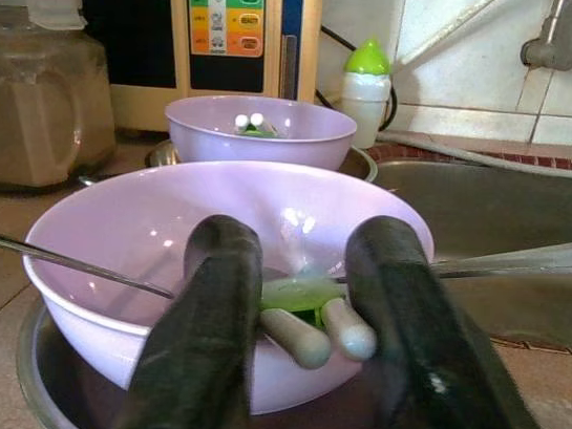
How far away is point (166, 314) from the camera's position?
6.6cm

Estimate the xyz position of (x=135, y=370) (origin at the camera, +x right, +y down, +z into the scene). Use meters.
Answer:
(-0.022, 0.022, 0.059)

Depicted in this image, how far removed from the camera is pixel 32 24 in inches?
11.23

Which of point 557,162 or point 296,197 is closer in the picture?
point 296,197

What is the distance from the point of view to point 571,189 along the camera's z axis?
0.488 m

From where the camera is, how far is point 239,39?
15.26 inches

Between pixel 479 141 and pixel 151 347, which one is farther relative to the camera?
pixel 479 141

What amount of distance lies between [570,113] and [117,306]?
0.595 metres

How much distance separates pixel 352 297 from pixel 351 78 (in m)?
0.400

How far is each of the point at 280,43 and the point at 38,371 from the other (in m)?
0.333

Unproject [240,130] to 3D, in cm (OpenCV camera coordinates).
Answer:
(-2.9, -5.2, 26.5)

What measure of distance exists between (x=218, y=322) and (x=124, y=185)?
15.6 centimetres

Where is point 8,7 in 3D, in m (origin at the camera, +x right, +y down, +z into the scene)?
(-0.184, -0.137, 0.277)

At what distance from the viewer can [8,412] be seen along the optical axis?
15.7 centimetres

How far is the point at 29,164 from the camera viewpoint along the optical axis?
12.19 inches

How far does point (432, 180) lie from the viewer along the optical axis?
0.502 m

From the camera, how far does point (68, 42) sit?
0.306 metres

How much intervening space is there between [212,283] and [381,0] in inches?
20.94

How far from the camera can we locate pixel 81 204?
17.6 cm

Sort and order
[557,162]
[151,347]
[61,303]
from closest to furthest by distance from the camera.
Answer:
1. [151,347]
2. [61,303]
3. [557,162]

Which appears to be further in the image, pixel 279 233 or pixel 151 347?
pixel 279 233

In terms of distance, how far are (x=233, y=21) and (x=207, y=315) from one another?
1.221ft

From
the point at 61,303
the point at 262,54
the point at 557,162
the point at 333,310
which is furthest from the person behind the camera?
the point at 557,162
